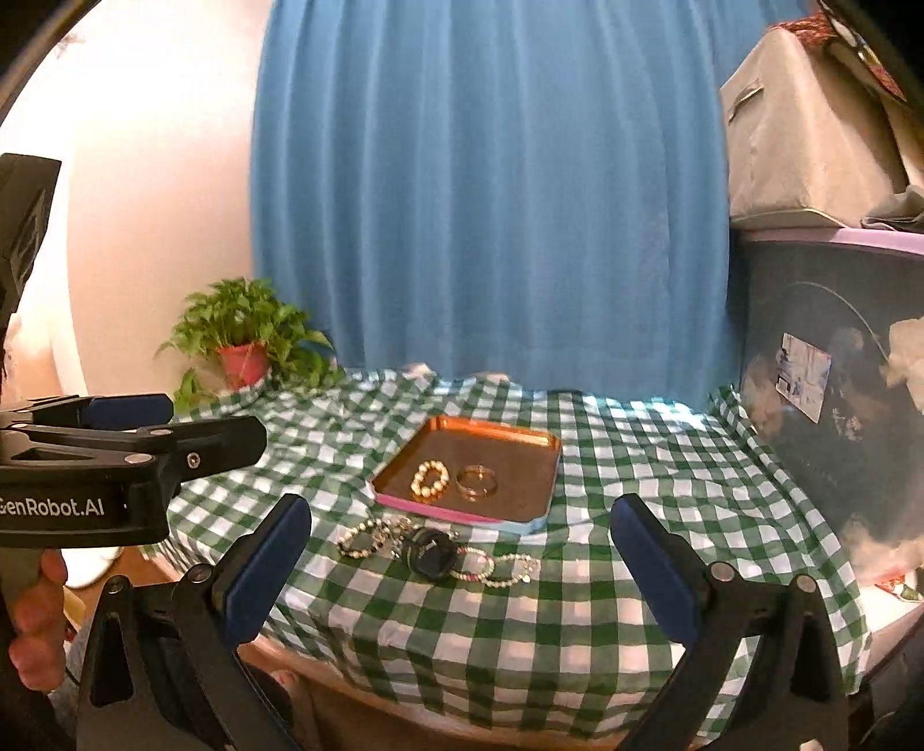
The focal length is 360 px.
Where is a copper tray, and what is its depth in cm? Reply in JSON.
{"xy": [520, 456], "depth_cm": 58.7}
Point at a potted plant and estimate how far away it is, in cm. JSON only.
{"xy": [246, 346], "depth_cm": 73.3}
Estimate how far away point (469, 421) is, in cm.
67.0
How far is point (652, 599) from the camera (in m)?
0.072
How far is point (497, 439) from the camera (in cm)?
64.0
